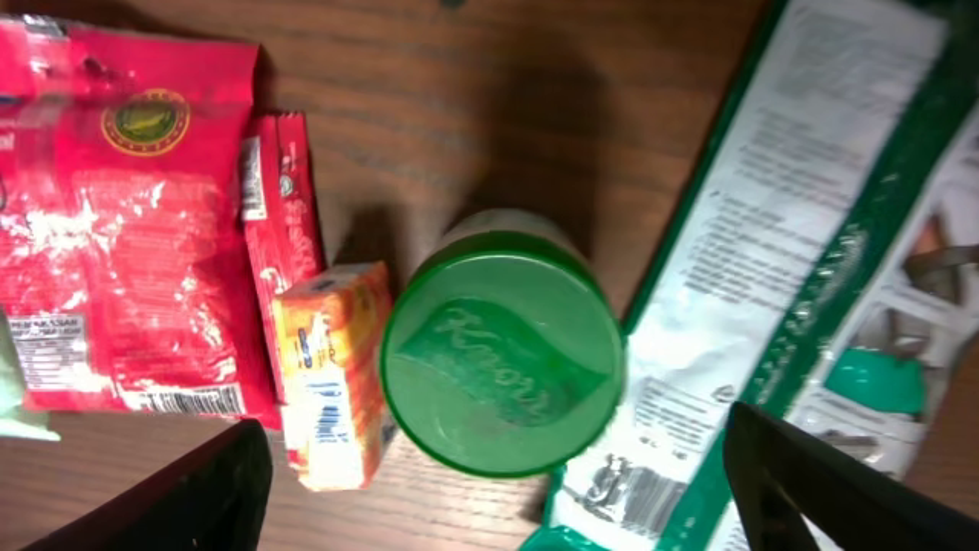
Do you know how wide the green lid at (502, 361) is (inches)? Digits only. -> 2.6
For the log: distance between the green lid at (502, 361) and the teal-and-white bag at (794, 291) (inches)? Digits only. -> 5.2
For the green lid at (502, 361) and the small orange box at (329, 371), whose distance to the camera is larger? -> small orange box
